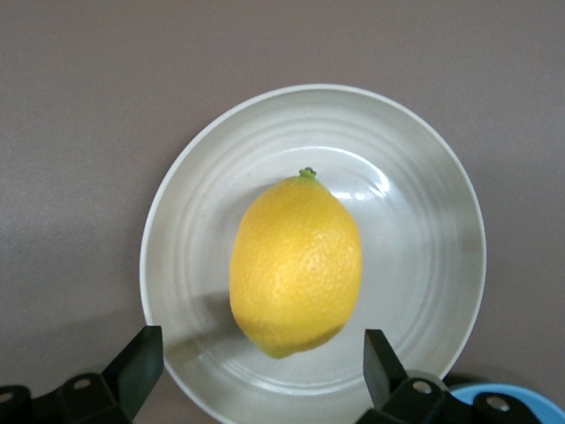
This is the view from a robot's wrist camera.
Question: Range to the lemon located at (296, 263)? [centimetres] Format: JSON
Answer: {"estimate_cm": 14.1}

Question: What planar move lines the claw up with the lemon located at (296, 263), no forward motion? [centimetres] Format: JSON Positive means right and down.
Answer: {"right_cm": 1.5, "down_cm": -4.4}

